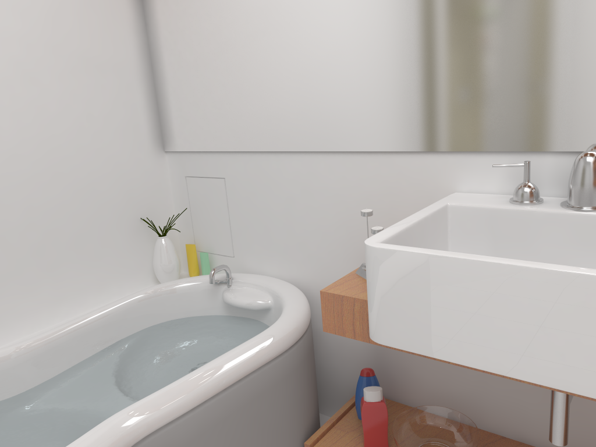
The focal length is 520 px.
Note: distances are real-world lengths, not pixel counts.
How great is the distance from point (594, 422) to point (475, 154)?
2.63ft

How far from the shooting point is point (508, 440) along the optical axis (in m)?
1.56

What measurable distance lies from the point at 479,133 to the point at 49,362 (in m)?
1.46

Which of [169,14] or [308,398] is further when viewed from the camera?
[169,14]

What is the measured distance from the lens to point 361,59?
155cm

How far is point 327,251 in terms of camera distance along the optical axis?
183 cm

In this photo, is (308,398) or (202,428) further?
(308,398)

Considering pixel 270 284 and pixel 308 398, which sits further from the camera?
pixel 270 284

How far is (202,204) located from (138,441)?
3.83 feet

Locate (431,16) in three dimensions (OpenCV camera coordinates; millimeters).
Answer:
(362, -561, 1399)

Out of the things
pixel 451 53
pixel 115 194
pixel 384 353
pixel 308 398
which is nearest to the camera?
pixel 451 53

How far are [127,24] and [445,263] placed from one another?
167 cm

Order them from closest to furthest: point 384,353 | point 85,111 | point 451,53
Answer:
point 451,53 → point 384,353 → point 85,111

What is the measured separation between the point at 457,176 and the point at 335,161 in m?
0.42

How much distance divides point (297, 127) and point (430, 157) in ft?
1.60

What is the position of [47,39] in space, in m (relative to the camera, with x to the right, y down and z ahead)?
(-0.87, -0.64, 1.79)

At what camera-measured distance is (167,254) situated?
7.01 feet

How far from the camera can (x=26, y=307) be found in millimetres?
1813

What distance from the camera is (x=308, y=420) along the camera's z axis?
1.66m

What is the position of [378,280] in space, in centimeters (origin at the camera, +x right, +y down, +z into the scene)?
(16, 12, 106)

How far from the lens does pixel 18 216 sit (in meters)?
1.77

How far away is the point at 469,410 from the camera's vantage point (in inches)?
64.4

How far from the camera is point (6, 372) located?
1.52 meters
